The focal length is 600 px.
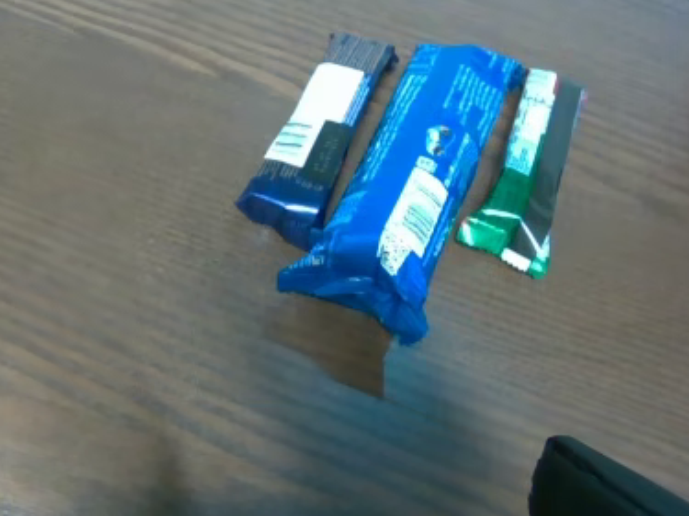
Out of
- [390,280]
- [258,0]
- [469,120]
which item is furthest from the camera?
[258,0]

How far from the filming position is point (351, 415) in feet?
0.71

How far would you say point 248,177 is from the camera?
0.27m

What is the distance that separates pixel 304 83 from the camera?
0.31m

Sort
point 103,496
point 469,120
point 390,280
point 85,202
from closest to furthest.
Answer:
point 103,496 < point 390,280 < point 85,202 < point 469,120

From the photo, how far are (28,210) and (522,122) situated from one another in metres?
0.23

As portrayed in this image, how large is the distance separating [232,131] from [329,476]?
162mm

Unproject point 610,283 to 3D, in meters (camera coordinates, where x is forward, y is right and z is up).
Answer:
(0.283, 0.116, -0.011)

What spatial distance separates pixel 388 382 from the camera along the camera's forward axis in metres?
0.23

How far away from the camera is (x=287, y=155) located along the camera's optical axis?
9.90 inches

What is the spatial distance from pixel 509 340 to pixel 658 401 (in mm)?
61

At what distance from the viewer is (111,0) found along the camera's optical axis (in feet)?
1.03

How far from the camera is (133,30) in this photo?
303 mm

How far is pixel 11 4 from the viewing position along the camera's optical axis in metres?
0.29

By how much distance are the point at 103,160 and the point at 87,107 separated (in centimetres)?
3.5

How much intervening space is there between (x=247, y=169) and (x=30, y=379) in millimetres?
129

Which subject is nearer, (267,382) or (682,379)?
(267,382)

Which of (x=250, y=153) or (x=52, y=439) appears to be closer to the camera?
(x=52, y=439)

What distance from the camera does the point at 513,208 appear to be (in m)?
0.27

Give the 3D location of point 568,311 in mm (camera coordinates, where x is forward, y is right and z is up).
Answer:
(267, 93, -22)

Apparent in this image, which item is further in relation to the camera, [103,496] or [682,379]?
[682,379]

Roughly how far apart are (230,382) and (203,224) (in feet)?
0.23

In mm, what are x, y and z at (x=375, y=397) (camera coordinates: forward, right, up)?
(222, 10, -51)
